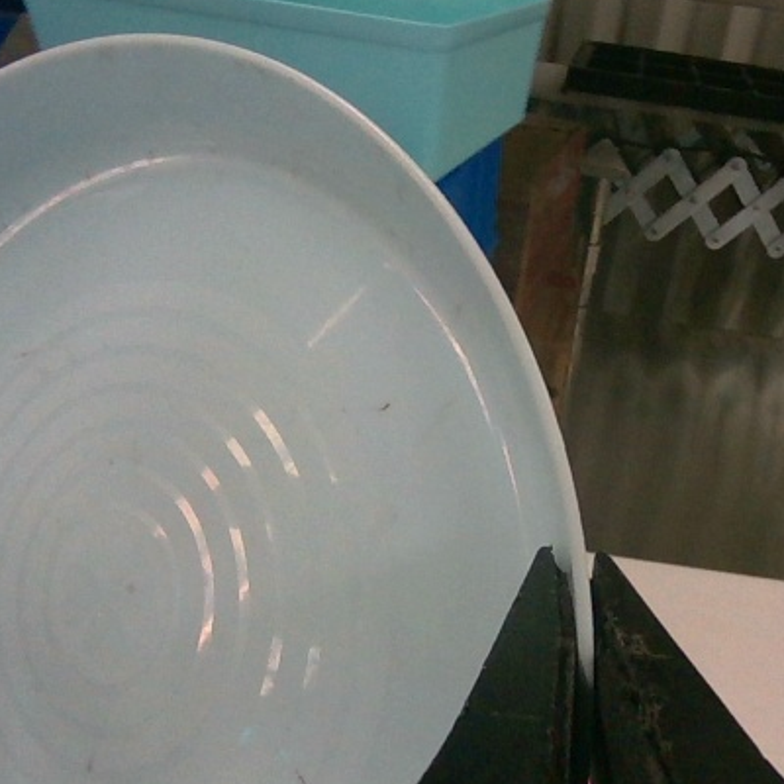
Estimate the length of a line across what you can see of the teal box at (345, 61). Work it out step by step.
Real size ≈ 36.1 cm
Edges: (29, 8), (528, 93)
Apparent size = √((528 − 29)² + (93 − 8)²) = 506 px
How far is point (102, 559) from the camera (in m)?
0.133
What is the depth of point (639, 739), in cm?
7.0
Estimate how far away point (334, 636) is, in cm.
11.8
